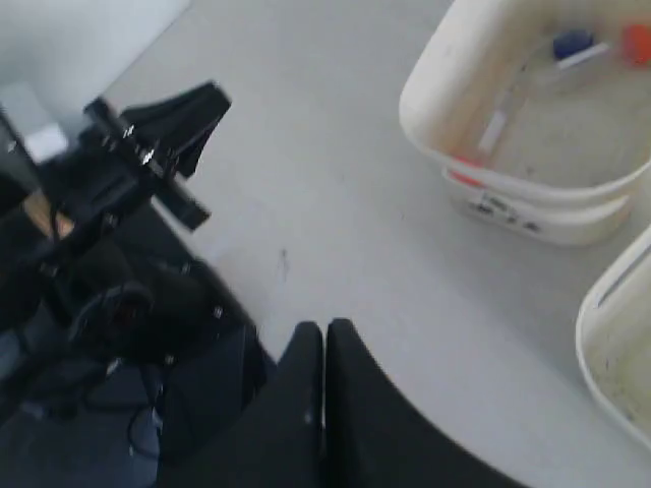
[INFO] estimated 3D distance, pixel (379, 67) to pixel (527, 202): 31.2 cm
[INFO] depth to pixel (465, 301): 45.2 cm
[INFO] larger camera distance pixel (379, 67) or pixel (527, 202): pixel (379, 67)
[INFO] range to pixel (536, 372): 40.8 cm
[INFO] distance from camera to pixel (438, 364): 43.9 cm
